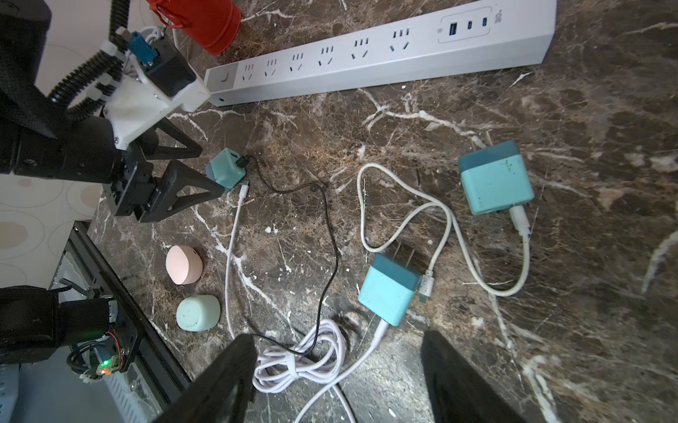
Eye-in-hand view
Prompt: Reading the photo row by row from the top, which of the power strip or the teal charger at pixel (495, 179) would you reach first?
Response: the power strip

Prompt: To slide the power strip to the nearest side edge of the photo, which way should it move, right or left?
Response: right

